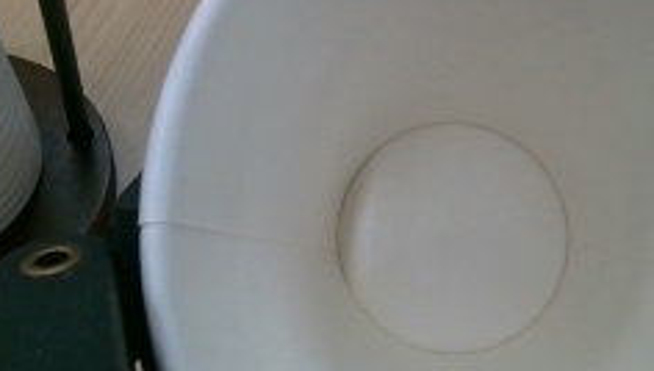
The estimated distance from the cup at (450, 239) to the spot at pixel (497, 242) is 0.4 inches.
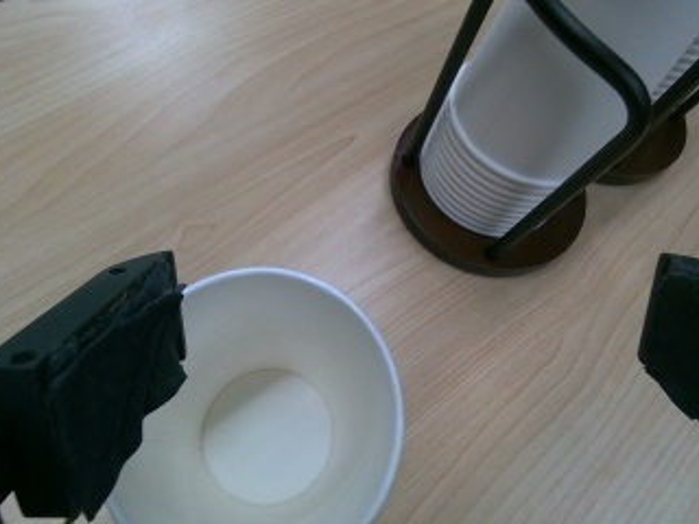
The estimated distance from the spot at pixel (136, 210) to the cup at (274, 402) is 4.5 inches.
